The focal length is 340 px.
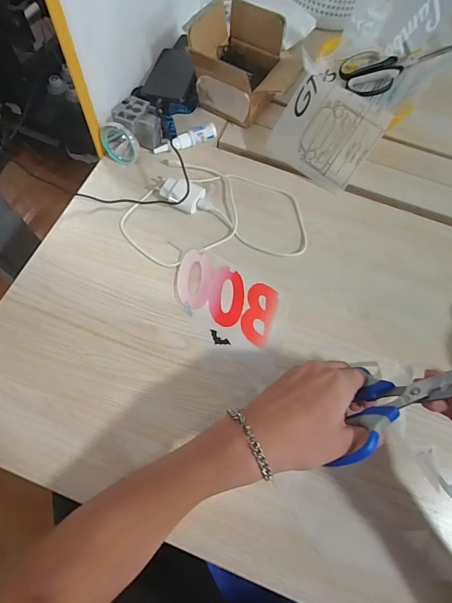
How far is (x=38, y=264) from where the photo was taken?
1.473 ft

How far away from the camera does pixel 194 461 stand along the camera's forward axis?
280mm

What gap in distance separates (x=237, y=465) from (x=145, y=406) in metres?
0.161

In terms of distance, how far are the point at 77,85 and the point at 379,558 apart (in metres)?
0.654

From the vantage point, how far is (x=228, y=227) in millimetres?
487

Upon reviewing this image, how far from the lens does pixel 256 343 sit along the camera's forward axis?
16.94 inches

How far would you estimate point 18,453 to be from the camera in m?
0.363

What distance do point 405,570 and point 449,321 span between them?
30.2 cm

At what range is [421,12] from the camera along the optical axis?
550 millimetres

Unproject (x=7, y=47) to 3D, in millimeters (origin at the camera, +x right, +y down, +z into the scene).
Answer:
(-843, -977, 1295)

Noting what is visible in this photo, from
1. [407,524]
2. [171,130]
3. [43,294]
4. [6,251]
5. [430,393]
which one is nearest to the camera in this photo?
[430,393]

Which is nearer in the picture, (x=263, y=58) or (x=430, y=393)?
(x=430, y=393)

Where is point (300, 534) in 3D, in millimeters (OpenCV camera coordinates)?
(79, 249, 360)

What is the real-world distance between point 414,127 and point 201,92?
1.519 ft

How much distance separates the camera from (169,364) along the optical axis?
409 mm

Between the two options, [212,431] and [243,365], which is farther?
[243,365]

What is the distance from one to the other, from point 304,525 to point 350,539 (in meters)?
0.051

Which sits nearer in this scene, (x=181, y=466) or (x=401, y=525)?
(x=181, y=466)

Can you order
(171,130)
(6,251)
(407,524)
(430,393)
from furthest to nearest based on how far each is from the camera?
(6,251), (171,130), (407,524), (430,393)

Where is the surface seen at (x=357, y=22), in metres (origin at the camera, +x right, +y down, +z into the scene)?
(0.218, -0.463, 0.558)

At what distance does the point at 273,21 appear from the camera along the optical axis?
521 millimetres

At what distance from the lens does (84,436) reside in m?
0.375

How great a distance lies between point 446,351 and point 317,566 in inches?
12.01
